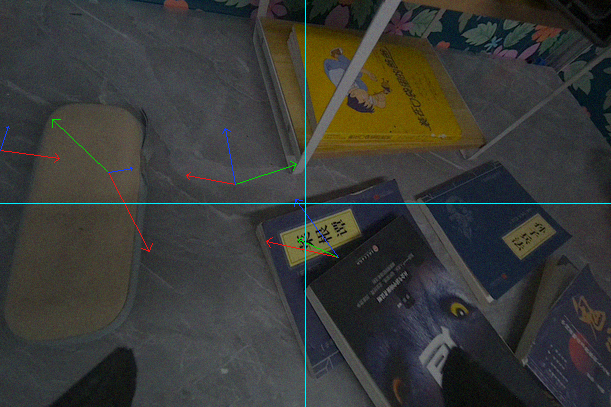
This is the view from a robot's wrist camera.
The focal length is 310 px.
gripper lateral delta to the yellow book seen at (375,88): 0.11 meters right.
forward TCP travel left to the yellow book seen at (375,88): 0.34 meters.
